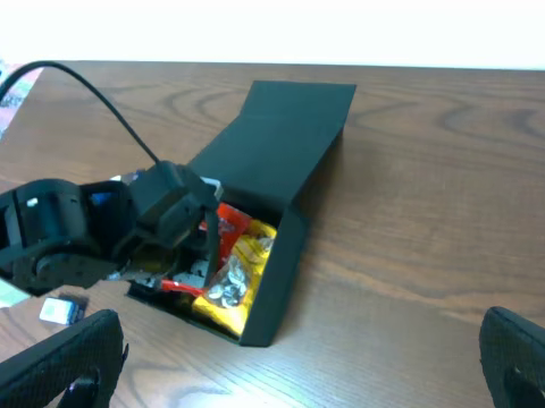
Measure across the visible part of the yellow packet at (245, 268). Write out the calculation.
Physical span ≈ 13.9 cm
Edges: (216, 320), (269, 226)
Apparent span = √((269 − 216)² + (320 − 226)²) = 108 px
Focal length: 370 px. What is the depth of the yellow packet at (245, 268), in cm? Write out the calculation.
Distance = focal length × physical span ÷ apparent span = 370 × 13.9 ÷ 108 = 47.6 cm
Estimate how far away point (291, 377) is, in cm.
46.7
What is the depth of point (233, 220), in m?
0.50
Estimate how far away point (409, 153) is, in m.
0.52
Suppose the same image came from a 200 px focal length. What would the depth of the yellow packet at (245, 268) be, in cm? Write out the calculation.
Distance = focal length × physical span ÷ apparent span = 200 × 13.9 ÷ 108 = 25.7 cm
